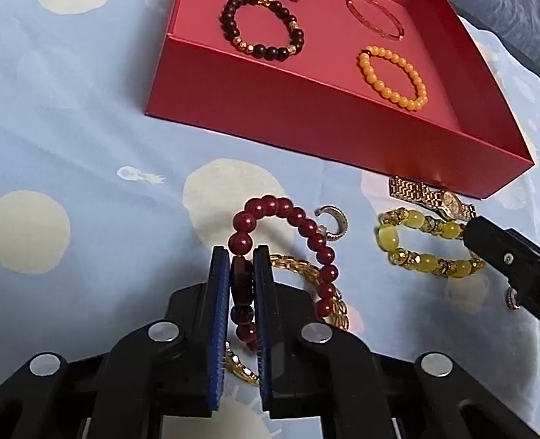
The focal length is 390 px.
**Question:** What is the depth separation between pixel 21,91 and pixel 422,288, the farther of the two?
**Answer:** Approximately 55 mm

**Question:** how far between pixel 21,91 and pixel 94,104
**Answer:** Approximately 37 mm

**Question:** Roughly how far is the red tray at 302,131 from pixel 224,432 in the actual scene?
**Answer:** Approximately 136 mm

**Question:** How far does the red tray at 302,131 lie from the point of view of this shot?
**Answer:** Approximately 181 mm

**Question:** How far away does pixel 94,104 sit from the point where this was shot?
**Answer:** Approximately 158 mm

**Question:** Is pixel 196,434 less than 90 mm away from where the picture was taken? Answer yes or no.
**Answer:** No

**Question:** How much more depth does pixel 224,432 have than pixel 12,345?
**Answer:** Approximately 21 mm

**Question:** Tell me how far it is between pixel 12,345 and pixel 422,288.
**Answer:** Approximately 191 mm

